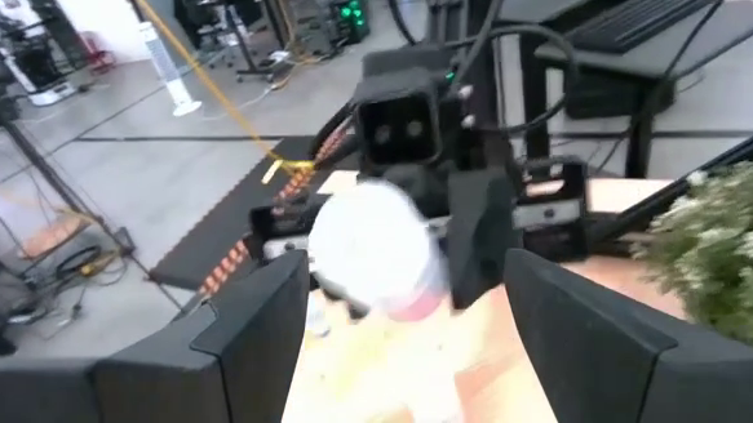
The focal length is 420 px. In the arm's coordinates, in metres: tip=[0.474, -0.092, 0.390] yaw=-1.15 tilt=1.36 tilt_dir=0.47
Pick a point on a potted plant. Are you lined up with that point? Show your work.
Potted plant: pixel (709, 254)
Going straight down, the gripper lands at: (415, 298)
Error right in the image ≈ 0.231 m
Error up in the image ≈ 0.181 m
Image right, in the arm's axes = (cos(yaw), sin(yaw)) = (cos(-1.15), sin(-1.15)) = (0.408, -0.913)
Image up, in the arm's axes = (-sin(yaw), cos(yaw)) = (0.913, 0.408)
Move = error right × image right + error up × image up = 0.231 × (0.408, -0.913) + 0.181 × (0.913, 0.408) = (0.260, -0.137) m
Target = tip + move = (0.474, -0.092) + (0.260, -0.137) = (0.734, -0.229) m
Length of the move = √(0.260² + (-0.137)²) = 0.294 m
Lined up (within 0.02 m)? 0.294 ≥ 0.02, so no
